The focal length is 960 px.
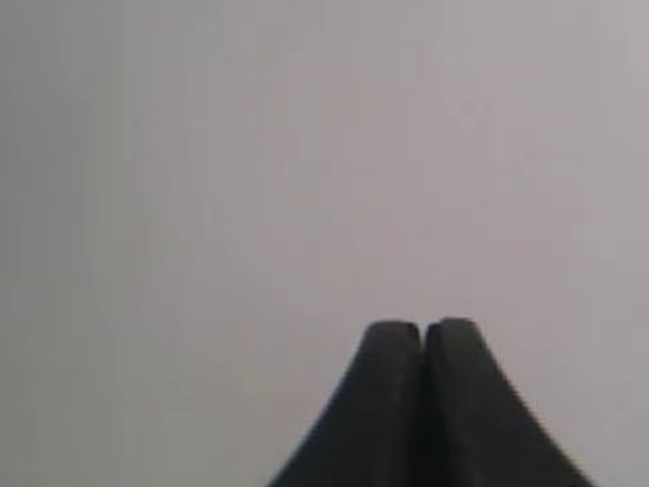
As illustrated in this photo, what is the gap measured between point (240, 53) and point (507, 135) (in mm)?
213

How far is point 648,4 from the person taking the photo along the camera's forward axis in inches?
26.14

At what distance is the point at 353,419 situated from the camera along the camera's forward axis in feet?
0.309

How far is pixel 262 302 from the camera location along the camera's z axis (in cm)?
76.4

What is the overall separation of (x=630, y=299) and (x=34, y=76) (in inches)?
19.13

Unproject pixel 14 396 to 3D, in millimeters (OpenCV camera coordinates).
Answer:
(-246, 119, 821)

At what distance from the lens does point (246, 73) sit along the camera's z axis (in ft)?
2.405

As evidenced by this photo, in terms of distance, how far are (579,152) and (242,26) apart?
27.2cm

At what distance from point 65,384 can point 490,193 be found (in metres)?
0.372

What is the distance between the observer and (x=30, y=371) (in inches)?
32.02

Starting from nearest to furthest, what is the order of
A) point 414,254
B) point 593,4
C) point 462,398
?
point 462,398, point 593,4, point 414,254

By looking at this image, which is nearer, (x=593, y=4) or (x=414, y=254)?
(x=593, y=4)

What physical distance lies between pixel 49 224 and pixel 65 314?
0.236ft

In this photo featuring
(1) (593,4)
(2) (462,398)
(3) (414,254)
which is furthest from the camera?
(3) (414,254)

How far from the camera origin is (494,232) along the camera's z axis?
71.3 cm

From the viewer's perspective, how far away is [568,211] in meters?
0.699

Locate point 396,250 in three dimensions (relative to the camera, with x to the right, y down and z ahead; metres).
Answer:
(0.055, 0.005, 0.733)

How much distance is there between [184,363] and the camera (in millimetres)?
786

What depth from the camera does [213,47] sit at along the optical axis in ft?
2.410

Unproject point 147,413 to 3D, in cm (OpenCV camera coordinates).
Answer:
(-13.8, 13.2, 80.2)

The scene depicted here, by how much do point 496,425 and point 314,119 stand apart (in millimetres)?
647

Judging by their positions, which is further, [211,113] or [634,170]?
[211,113]

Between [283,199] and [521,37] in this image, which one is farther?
[283,199]
